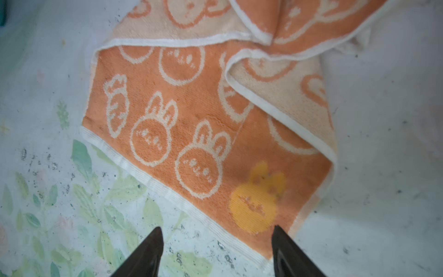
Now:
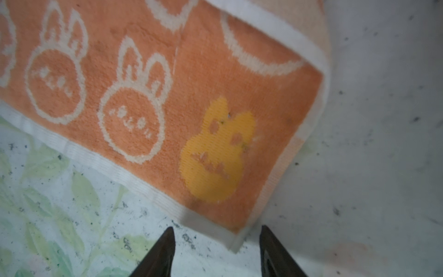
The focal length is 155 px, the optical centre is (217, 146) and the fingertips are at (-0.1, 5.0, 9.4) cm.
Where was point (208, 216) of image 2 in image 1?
[247, 243]
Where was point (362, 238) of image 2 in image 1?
[366, 274]
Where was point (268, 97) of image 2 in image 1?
[296, 166]
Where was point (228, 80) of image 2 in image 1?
[269, 152]
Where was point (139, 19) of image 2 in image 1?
[216, 113]
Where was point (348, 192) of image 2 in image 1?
[354, 237]
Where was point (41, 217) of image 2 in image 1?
[114, 229]
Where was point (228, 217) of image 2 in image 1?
[263, 245]
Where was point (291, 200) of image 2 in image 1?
[311, 237]
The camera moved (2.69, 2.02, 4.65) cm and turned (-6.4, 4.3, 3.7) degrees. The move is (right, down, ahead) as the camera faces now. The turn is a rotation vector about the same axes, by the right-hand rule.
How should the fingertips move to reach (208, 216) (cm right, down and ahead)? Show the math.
Match in image 1: (247, 243)
Lens distortion: small
Corrected for the turn = (247, 243) rotated by (6.4, -4.3, -3.7) degrees = (239, 218)
Shift in x = 239 - 208 = 31 px
Pixels from centre = 239 - 217 = 22 px
Depth = (focal length · move right - pixels from centre · move ahead) / shift = (155 · 2.69 - 22 · 4.65) / 31 = (416.95 - 102.3) / 31 = 314.65 / 31 = 10.1 cm
Right of the camera ≈ -0.6 cm
Down from the camera ≈ 4.3 cm
From the fingertips = (right, down, depth) - fingertips = (-0.6, 4.3, 10.1) - (-0.1, 5.0, 9.4) = (-0.5, -0.7, 0.7) cm
Would the fingertips close on that exact spot? maybe
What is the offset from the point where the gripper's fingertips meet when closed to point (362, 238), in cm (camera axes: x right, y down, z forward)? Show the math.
Match in image 1: (366, 274)
Lens distortion: small
Corrected for the turn = (366, 274) rotated by (6.4, -4.3, -3.7) degrees = (342, 233)
Shift in x = 342 - 362 = -20 px
Pixels from centre = 342 - 217 = 125 px
Depth = (focal length · move right - pixels from centre · move ahead) / shift = (155 · 2.69 - 125 · 4.65) / (-20) = (416.95 - 581.25) / (-20) = -164.3 / (-20) = 8.2 cm
Right of the camera ≈ 7.7 cm
Down from the camera ≈ 4.5 cm
From the fingertips = (right, down, depth) - fingertips = (7.7, 4.5, 8.2) - (-0.1, 5.0, 9.4) = (7.8, -0.5, -1.2) cm
Would the fingertips close on that exact spot? no
